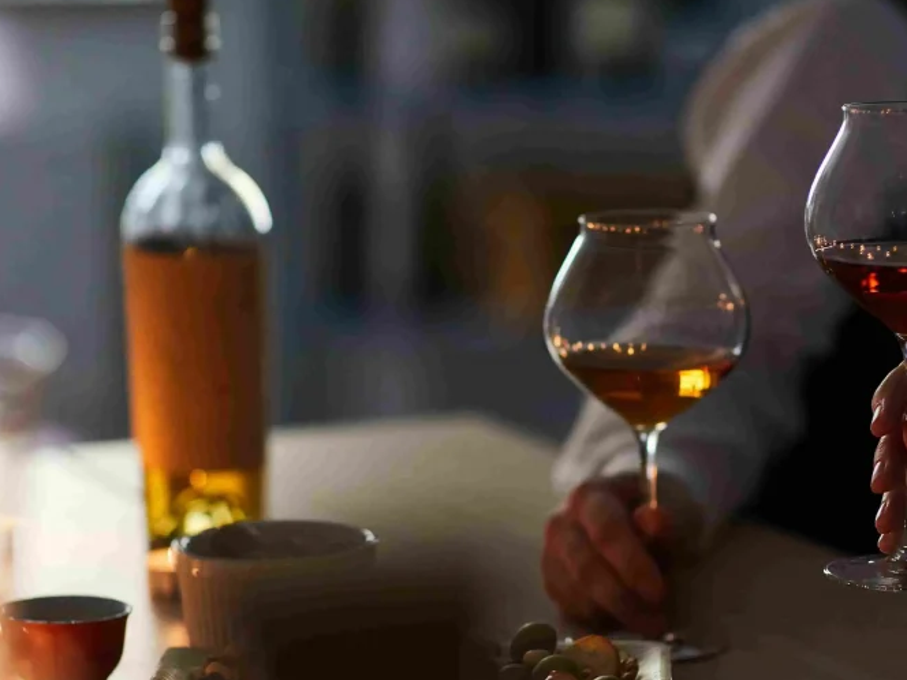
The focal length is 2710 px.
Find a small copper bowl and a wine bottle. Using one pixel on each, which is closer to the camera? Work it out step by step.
Small copper bowl: at (66, 639), depth ~ 130.5 cm
Wine bottle: at (196, 305), depth ~ 151.3 cm
Depths: 130.5 < 151.3
Closer to the camera: small copper bowl
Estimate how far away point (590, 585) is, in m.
1.44
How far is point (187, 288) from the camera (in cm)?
151.2
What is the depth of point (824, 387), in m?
2.00
